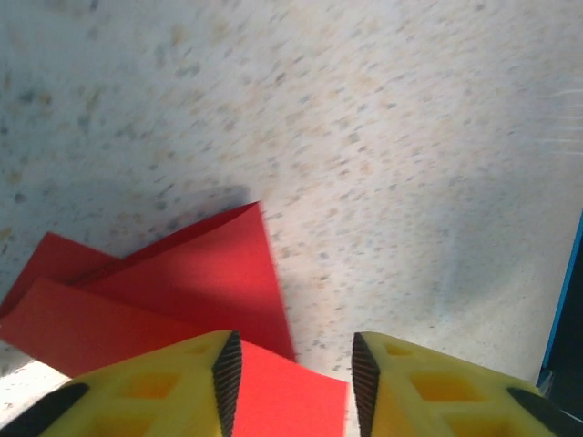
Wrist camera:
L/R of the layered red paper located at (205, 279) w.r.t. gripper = Left.
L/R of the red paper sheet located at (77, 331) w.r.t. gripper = Left.
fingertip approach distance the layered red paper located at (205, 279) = 2.2 centimetres.
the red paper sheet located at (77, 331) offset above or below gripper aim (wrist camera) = Up: 0.6 centimetres.
